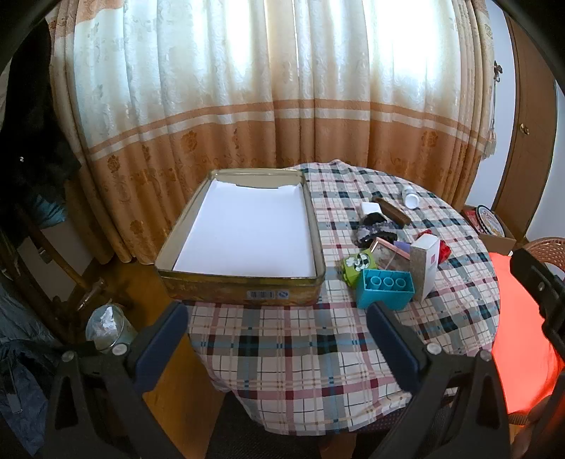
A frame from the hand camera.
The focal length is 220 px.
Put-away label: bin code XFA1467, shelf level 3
Of the two, the spot at pixel column 340, row 62 and the paper-lined tin tray @ column 244, row 287, which one is farther back? Tell me briefly.
The spot at pixel column 340, row 62.
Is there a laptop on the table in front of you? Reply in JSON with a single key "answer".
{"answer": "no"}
Estimate depth: the spot at pixel column 458, row 261. Measure in mm. Tell me briefly.
266 mm from the camera.
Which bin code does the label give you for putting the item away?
The bin code on the label is XFA1467.
Between the spot at pixel column 271, row 338 and the paper-lined tin tray @ column 244, row 287, what's the distance? Measure in mm. Tell me briefly.
61 mm
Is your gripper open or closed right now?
It is open.
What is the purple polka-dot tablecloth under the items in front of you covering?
A table, but the cloth is plaid.
Depth estimate for the spot at pixel column 243, row 113, please. Measure in mm. Tell me briefly.
Its depth is about 643 mm.
